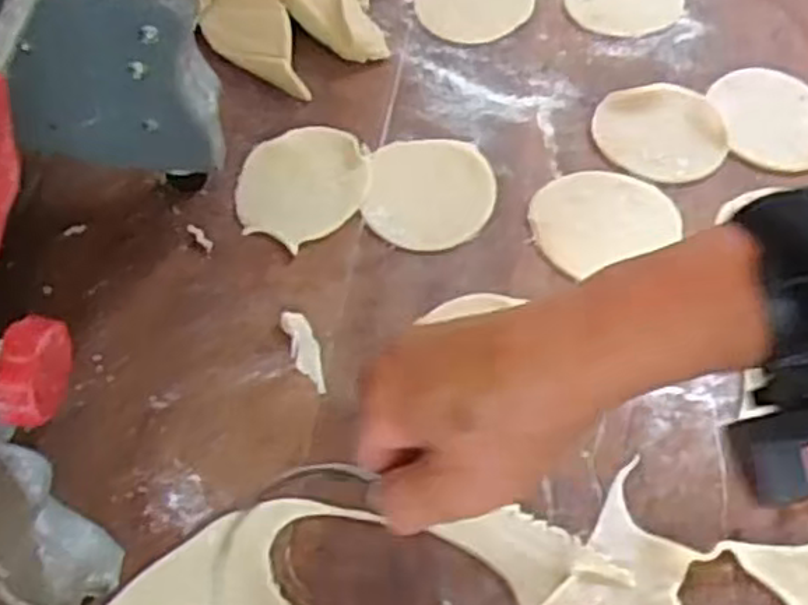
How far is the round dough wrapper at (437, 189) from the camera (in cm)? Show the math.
Edges: (364, 196), (496, 195)
Actual size ~ 7.9 cm
Size in the image = sqrt((496 - 364)**2 + (196 - 195)**2) = 132 px
Focal length ~ 880 px
Depth = focal length * actual size / size in the image = 880 * 7.9 / 132 = 52.7 cm
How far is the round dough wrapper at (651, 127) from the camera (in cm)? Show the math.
Edges: (590, 133), (726, 133)
Actual size ~ 8.5 cm
Size in the image = 726 - 590 = 136 px
Depth = focal length * actual size / size in the image = 880 * 8.5 / 136 = 55.0 cm
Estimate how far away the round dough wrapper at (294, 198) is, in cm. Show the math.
Edges: (234, 191), (366, 190)
Actual size ~ 8.0 cm
Size in the image = sqrt((366 - 234)**2 + (191 - 190)**2) = 132 px
Depth = focal length * actual size / size in the image = 880 * 8.0 / 132 = 53.3 cm
